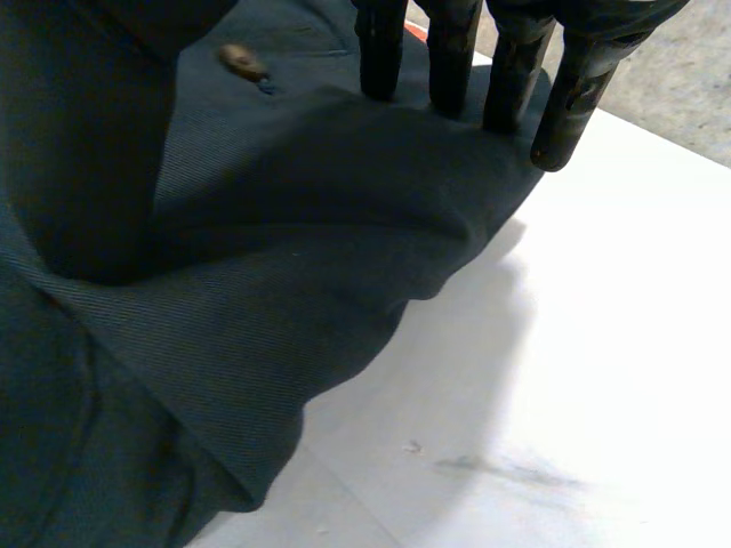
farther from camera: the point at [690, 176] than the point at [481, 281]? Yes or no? yes
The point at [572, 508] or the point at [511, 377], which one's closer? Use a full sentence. Checking the point at [511, 377] against the point at [572, 508], the one with less depth is the point at [572, 508].
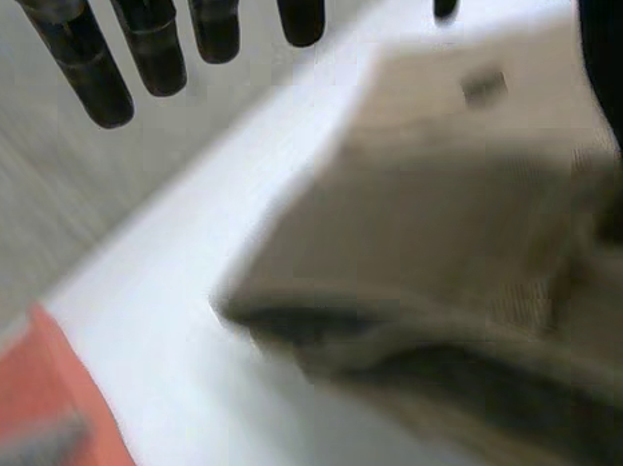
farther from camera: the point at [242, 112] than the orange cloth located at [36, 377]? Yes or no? yes
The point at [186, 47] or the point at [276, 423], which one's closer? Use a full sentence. Checking the point at [276, 423] against the point at [186, 47], the one with less depth is the point at [276, 423].
